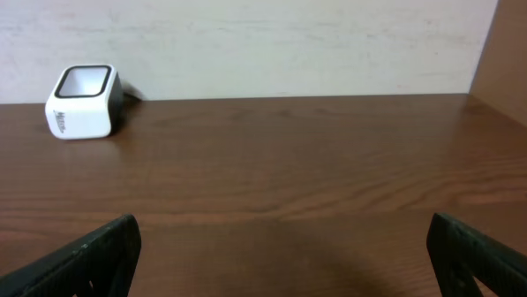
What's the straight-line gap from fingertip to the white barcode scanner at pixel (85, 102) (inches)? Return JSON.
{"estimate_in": 17.3}

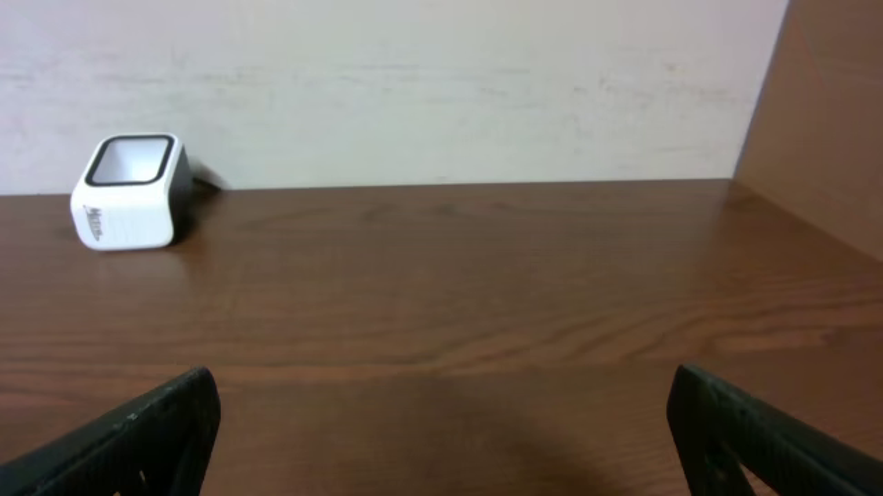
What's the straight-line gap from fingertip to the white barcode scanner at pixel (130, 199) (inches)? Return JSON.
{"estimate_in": 17.2}

